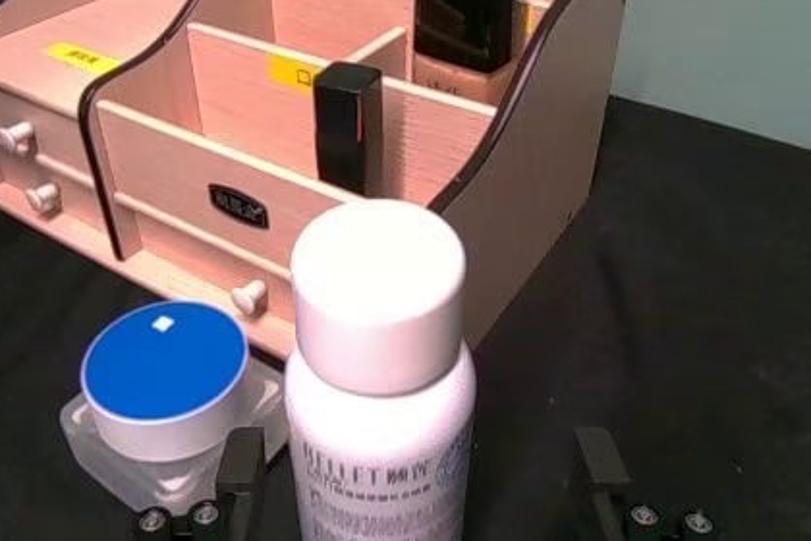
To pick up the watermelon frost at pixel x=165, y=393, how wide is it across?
That'd be about 5.0cm.
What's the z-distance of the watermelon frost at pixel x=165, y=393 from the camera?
Around 23.5cm.
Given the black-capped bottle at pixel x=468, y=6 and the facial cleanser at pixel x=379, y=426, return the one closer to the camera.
The facial cleanser is the nearer one.
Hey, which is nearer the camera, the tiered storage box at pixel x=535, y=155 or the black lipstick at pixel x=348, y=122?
The black lipstick is closer.
